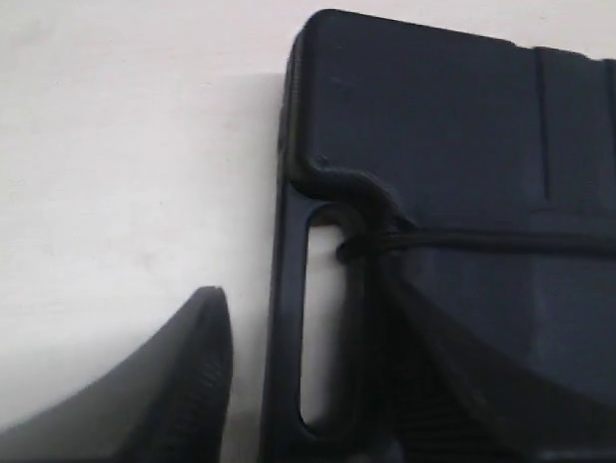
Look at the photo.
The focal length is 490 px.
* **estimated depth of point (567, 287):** 207 mm
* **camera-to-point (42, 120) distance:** 239 mm
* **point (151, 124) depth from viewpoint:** 249 mm
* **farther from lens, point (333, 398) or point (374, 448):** Point (333, 398)
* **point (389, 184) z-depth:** 197 mm
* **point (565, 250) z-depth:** 207 mm
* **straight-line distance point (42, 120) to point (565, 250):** 246 mm
